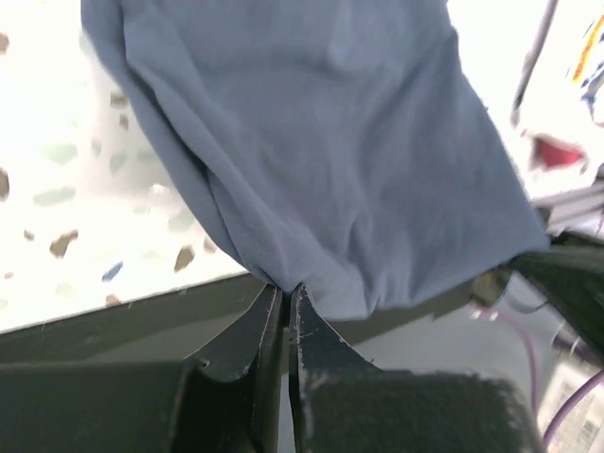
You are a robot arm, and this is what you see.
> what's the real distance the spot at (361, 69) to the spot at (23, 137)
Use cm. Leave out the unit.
21.3
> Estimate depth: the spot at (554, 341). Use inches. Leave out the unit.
26.7
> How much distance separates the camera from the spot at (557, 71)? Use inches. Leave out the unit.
14.9
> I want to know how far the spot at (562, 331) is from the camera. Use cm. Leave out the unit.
66.5
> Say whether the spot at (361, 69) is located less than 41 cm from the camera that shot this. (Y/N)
Y
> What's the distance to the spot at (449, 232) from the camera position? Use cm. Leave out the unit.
23.4
